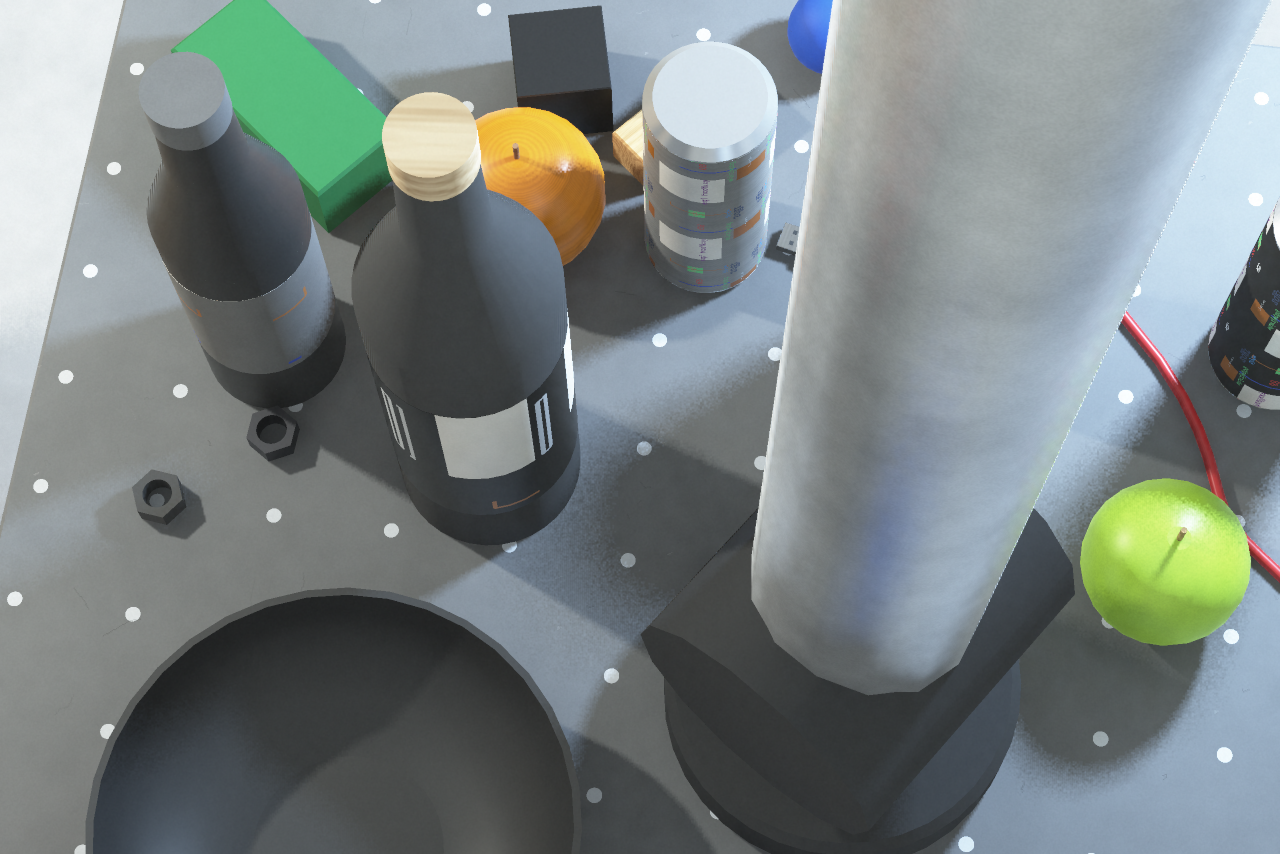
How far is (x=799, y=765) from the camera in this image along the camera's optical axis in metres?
0.91

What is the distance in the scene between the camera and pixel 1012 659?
0.92 m

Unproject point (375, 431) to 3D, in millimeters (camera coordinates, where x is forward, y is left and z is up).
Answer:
(1090, 113, -2)

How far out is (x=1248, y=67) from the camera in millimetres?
1147

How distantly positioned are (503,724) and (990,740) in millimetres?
193

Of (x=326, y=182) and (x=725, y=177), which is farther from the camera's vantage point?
(x=326, y=182)

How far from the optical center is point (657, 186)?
103.1 cm

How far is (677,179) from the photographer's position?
1010mm

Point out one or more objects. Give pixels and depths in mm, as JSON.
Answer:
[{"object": "block", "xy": [297, 106], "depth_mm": 1101}, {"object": "can", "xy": [708, 165], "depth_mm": 991}]

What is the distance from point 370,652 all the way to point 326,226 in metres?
0.20

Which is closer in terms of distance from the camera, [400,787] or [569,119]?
[400,787]

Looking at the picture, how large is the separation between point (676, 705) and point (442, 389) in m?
0.18

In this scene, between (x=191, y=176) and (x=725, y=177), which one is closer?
(x=191, y=176)

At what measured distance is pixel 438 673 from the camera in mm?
1030

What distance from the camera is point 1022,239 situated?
520 mm

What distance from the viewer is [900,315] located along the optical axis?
0.57 m

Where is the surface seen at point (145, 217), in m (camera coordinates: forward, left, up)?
(1.127, 0.218, 0.092)

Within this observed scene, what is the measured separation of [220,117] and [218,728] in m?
0.27
